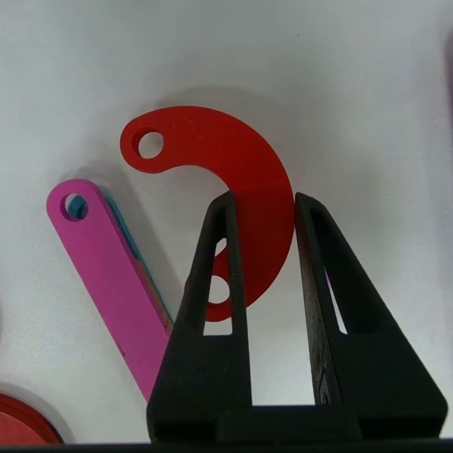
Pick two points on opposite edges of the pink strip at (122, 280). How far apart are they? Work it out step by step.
Physical span ~ 2.1 cm
Edge pixels: (91, 297), (145, 269)
Apparent span = sqrt((145 - 91)**2 + (297 - 269)**2) = 61 px
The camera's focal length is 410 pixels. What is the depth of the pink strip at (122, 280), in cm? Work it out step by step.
Depth = focal length * physical span / apparent span = 410 * 2.1 / 61 = 14.1 cm
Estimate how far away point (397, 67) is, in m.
0.135
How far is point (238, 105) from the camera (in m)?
0.139
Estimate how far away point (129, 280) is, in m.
0.141
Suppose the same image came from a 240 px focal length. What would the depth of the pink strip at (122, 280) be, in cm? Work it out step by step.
Depth = focal length * physical span / apparent span = 240 * 2.1 / 61 = 8.3 cm
